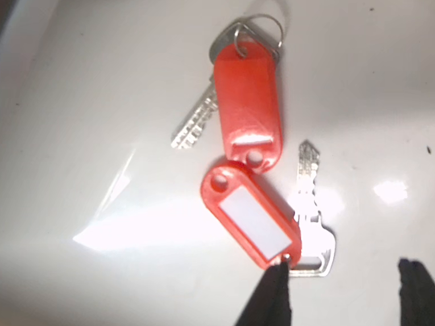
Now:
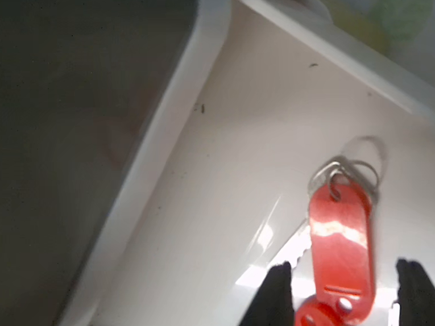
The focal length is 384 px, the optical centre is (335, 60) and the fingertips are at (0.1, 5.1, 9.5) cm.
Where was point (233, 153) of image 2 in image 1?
[115, 30]
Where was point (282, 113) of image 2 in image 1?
out of view
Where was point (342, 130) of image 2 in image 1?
out of view
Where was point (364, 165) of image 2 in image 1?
[269, 19]
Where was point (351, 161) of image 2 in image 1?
[254, 18]
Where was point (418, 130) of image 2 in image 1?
out of view
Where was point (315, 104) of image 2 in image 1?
out of view
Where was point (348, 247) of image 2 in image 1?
[257, 101]
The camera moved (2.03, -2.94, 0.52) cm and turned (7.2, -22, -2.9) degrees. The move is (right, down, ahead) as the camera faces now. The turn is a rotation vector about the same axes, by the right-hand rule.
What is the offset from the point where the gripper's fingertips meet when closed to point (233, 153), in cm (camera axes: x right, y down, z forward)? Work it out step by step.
Match in image 1: (115, 30)
Lens distortion: small, but non-square pixels can throw off triangulation
Depth by eye ~ 15.6 cm
Right of the camera ~ -4.1 cm
Down from the camera ~ 3.5 cm
From the fingertips = (right, down, depth) - fingertips = (-4.1, 3.5, 15.6) - (0.1, 5.1, 9.5) = (-4.2, -1.6, 6.1) cm
Between the fingers? no
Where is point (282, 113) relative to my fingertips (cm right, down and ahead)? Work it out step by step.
Match in image 1: out of view, so can't triangulate
Depth by eye ~ 14.9 cm
Right of the camera ~ -2.0 cm
Down from the camera ~ 1.9 cm
From the fingertips = (right, down, depth) - fingertips = (-2.0, 1.9, 14.9) - (0.1, 5.1, 9.5) = (-2.1, -3.2, 5.4) cm
Between the fingers? no
